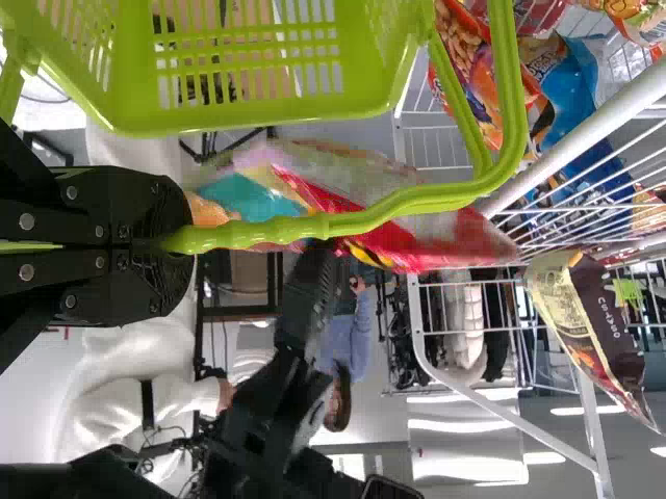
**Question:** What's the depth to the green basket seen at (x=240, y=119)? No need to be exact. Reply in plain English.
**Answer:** Roughly 303 mm.

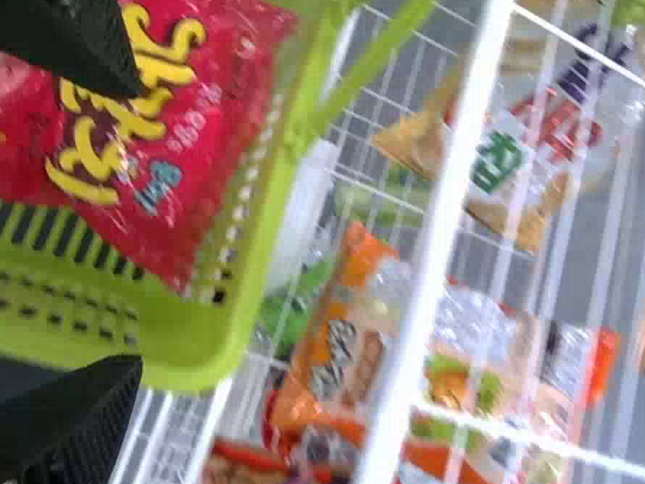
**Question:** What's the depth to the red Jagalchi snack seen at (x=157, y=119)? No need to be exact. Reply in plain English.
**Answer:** Roughly 279 mm.

